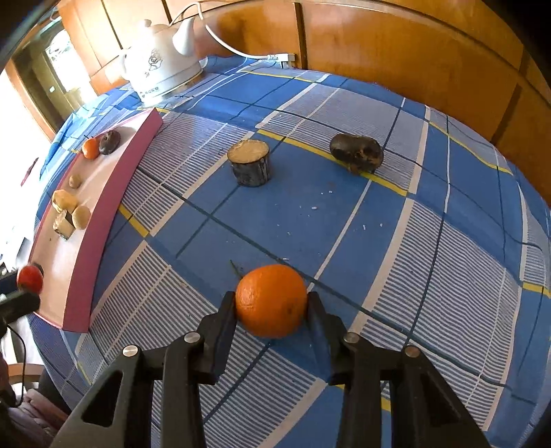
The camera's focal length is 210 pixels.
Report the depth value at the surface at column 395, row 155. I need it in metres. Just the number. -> 0.175
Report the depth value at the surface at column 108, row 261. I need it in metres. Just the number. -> 0.158
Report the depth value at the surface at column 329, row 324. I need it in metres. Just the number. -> 0.088
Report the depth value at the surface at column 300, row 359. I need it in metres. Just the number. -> 0.114
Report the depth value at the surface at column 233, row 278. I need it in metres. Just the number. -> 0.142
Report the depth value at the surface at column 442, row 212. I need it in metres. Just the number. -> 0.142
